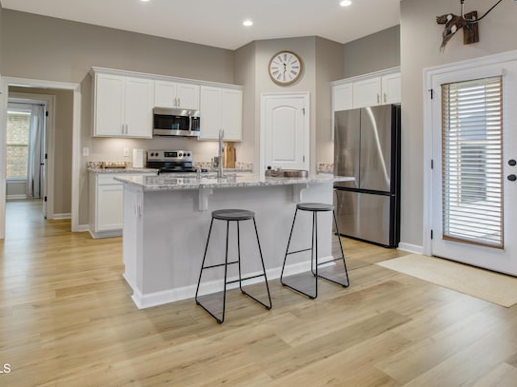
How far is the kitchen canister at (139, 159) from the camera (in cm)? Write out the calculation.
Edge pixels: (138, 148), (138, 168)
Real size ≈ 30.2 cm
Size in pixels = 168 − 148 = 20 px
Focal length ≈ 350 px
Distance from the camera = focal length × real size ÷ size in pixels = 350 × 30.2 ÷ 20 = 528.5 cm
